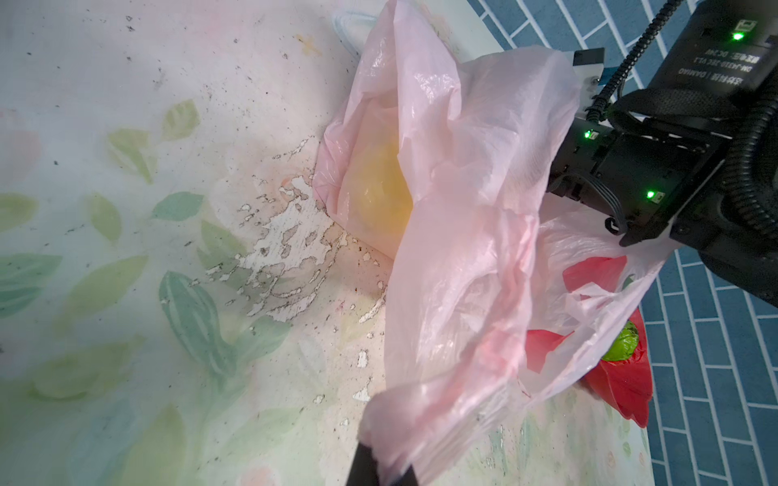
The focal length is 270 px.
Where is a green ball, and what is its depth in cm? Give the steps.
Pixel: (621, 346)
Edge pixels: (613, 361), (636, 328)
Apparent size = √((636 - 613)² + (361 - 328)²) = 40 px
Actual size ≈ 5.4 cm
Depth = focal length × actual size / apparent size = 270 × 5.4 / 40 = 36.5 cm
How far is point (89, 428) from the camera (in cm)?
12.7
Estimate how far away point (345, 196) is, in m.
0.21
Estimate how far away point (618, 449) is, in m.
0.47
